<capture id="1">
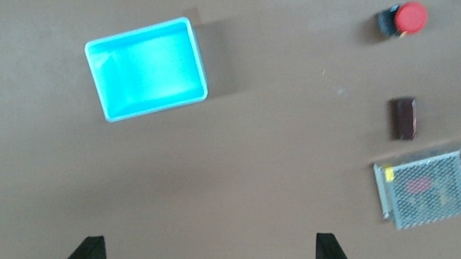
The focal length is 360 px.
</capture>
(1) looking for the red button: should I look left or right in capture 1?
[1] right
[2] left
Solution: [1] right
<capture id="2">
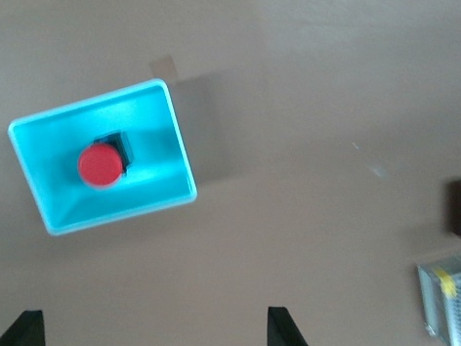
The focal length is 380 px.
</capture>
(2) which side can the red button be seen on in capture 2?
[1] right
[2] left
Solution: [2] left
